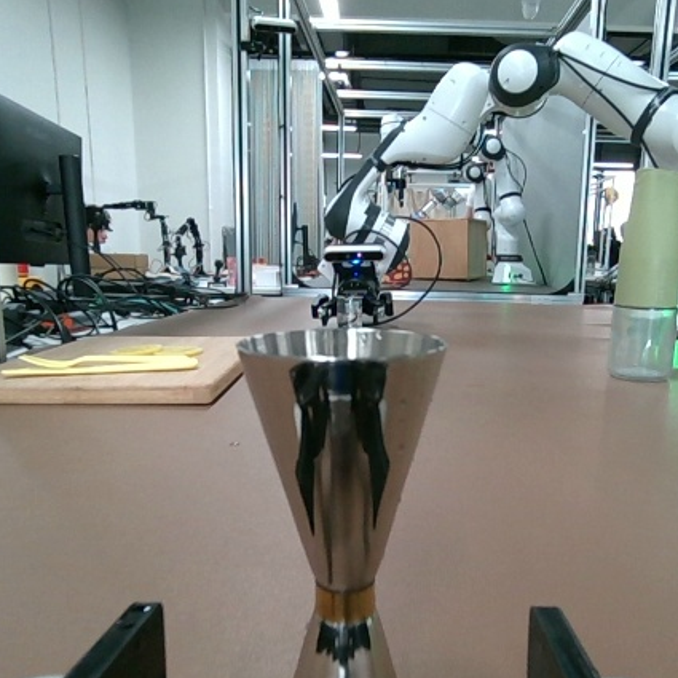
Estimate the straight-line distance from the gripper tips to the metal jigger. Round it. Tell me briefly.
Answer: The metal jigger is located 7 cm from the end effector's fingertips.
